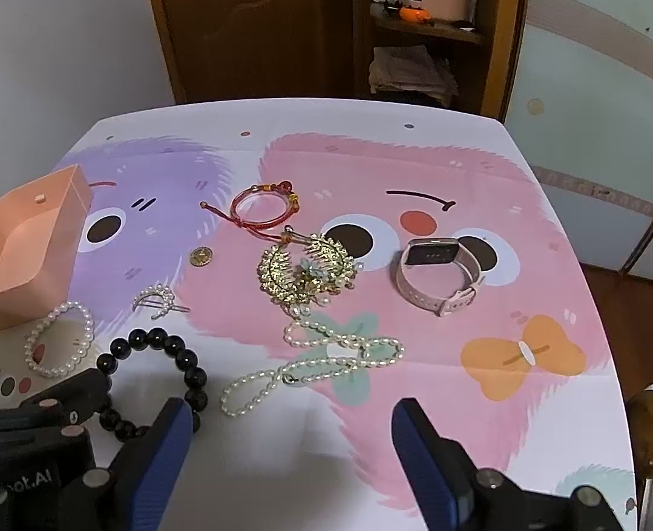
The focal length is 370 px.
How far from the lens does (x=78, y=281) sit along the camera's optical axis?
0.937ft

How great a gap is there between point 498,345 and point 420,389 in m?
0.072

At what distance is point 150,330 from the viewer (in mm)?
240

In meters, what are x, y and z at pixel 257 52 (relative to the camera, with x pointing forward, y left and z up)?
(1.426, 0.277, 0.951)

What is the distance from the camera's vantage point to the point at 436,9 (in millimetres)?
807

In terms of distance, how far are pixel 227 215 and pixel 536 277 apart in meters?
0.289

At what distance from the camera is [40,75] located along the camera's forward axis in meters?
0.749

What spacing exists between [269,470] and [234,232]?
20.6 cm

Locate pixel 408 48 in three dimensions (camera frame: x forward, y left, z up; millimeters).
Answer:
(1274, -343, 868)

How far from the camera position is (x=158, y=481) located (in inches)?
2.91

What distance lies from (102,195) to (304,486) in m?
0.380

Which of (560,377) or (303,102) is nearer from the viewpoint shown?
(560,377)

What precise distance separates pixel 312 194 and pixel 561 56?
867 mm

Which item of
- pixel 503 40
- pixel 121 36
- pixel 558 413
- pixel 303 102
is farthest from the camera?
pixel 121 36

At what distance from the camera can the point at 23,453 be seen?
0.201 feet

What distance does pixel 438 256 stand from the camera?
0.960ft

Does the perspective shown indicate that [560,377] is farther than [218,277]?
No

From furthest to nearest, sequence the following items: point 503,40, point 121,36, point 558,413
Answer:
point 121,36 → point 503,40 → point 558,413

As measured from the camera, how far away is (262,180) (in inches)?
14.80

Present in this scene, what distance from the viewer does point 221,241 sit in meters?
0.314

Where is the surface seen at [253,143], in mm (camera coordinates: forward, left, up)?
(429, 85, 150)

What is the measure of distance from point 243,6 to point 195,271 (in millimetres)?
1483
